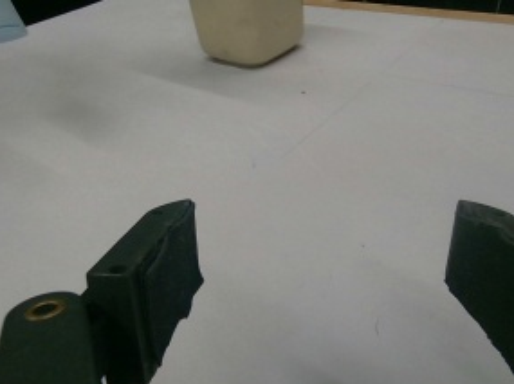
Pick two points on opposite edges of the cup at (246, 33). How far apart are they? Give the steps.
Real span ≈ 9.4 cm
Opposite edges: (197, 33), (302, 33)
Apparent span = 302 - 197 = 105 px
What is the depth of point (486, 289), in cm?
8.9
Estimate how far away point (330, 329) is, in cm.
15.2
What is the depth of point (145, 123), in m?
0.288
